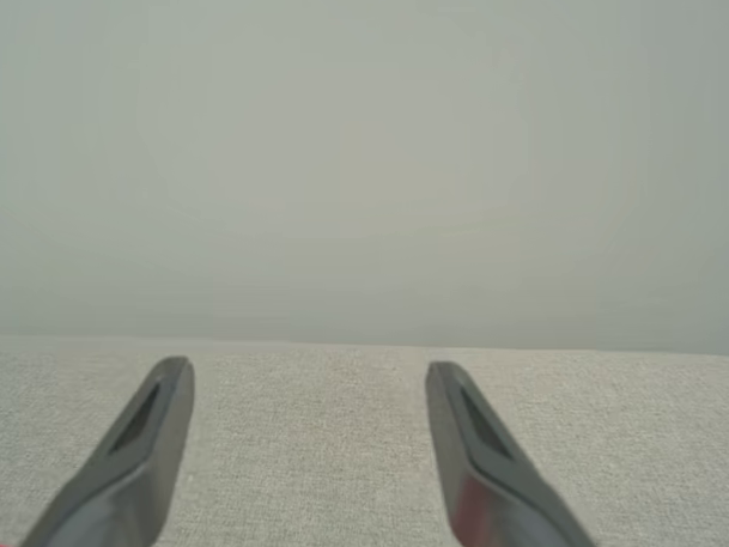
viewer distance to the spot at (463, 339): 69.9 centimeters
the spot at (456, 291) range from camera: 67.7 centimeters
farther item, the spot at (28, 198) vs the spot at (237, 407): the spot at (28, 198)
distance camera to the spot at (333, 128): 62.1 centimeters
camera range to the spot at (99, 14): 59.8 centimeters
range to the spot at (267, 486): 30.8 centimeters
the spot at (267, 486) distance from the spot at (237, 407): 8.3 centimeters
